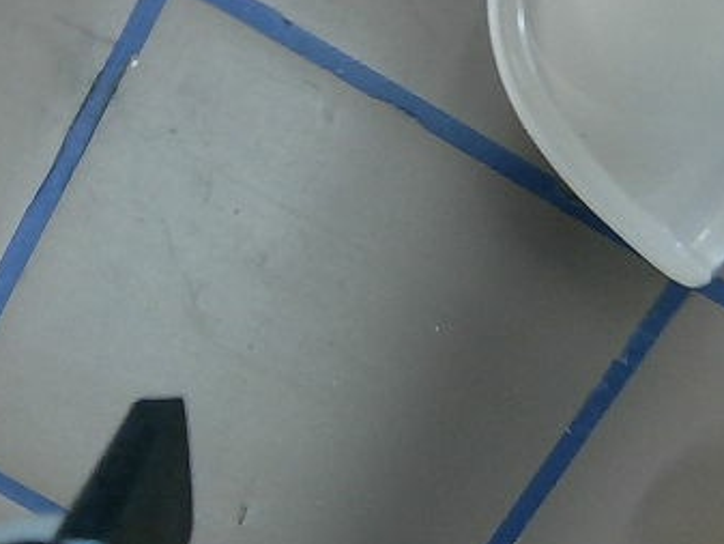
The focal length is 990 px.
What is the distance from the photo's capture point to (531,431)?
41.2 centimetres

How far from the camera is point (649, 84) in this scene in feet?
1.24

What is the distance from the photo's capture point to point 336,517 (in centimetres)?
42.7

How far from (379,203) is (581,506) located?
15.2 cm

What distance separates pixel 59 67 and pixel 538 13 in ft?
0.62

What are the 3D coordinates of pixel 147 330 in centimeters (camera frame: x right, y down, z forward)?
(-8.8, 2.3, 41.5)

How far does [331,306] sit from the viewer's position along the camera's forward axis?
40.7cm

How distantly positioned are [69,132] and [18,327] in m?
0.09

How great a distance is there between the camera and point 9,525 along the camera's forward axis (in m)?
0.44

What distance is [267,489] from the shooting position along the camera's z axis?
42.6 centimetres

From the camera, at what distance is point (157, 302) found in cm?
41.2

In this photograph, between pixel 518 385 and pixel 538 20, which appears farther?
pixel 518 385

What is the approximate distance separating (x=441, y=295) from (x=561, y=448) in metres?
0.08

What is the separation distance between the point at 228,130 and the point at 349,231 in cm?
6.2

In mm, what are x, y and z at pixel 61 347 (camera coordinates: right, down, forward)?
(-123, 30, 419)

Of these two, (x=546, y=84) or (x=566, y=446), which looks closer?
(x=546, y=84)

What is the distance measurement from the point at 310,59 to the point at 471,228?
9.2cm

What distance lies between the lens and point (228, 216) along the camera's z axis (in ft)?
1.32

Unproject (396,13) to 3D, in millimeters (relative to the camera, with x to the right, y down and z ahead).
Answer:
(13, -100, 378)

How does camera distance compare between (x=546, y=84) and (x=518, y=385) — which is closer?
(x=546, y=84)

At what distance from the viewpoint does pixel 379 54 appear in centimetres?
38.2
